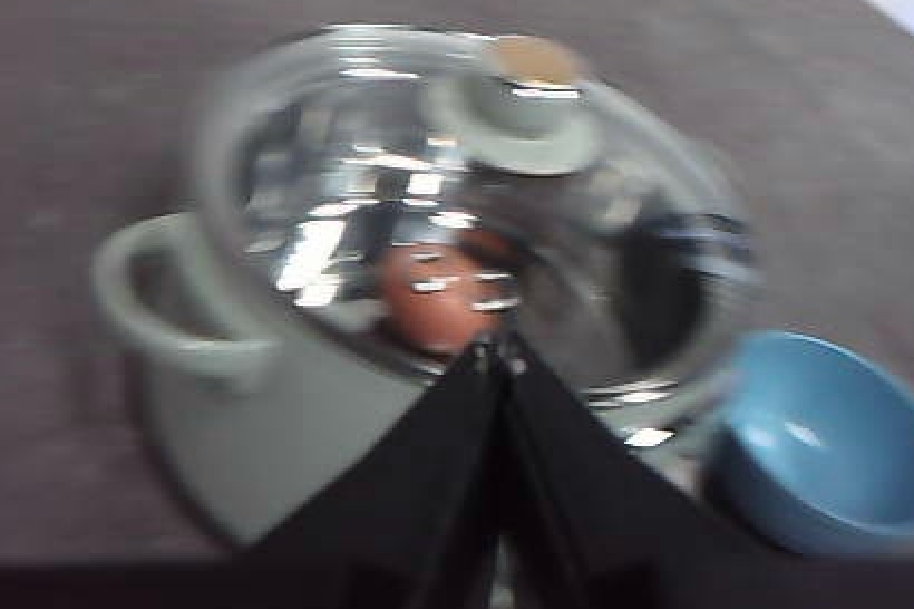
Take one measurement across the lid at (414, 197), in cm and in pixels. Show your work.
Physical span ≈ 23.9 cm
Edges: (192, 165), (748, 245)
Span in pixels = √((748 − 192)² + (245 − 165)²) = 562 px
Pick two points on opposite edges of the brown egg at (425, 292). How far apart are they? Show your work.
Physical span ≈ 5.4 cm
Edges: (381, 267), (488, 327)
Span in pixels = √((488 − 381)² + (327 − 267)²) = 123 px
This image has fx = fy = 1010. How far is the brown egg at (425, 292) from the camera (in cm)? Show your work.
Depth = focal length × physical span / span in pixels = 1010 × 5.4 / 123 = 44.3 cm
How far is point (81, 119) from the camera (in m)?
0.599
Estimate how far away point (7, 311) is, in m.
0.469
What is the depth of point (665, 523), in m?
0.084
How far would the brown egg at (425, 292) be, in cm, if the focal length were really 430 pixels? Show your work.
Depth = focal length × physical span / span in pixels = 430 × 5.4 / 123 = 18.9 cm
